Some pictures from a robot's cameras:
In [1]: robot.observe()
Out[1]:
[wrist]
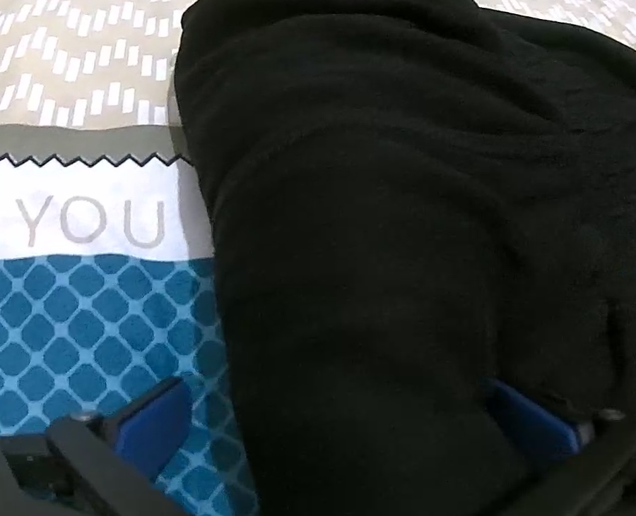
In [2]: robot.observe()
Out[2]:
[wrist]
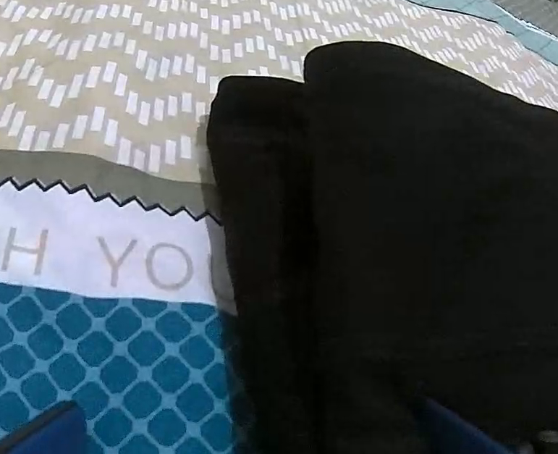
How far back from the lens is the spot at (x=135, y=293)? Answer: Roughly 173 millimetres from the viewpoint.
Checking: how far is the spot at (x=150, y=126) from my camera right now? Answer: About 230 millimetres from the camera.
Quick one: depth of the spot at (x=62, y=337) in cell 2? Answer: Maybe 154 millimetres.
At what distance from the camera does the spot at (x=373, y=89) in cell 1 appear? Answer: Around 156 millimetres.
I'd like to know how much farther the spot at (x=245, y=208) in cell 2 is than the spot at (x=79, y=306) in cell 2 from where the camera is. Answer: Close to 27 millimetres.
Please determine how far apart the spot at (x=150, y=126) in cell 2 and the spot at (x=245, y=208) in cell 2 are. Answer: About 71 millimetres.
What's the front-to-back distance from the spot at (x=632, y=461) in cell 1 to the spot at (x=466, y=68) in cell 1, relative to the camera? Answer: 100 millimetres more distance.
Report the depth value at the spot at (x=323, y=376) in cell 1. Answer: The spot at (x=323, y=376) in cell 1 sits about 119 millimetres away.
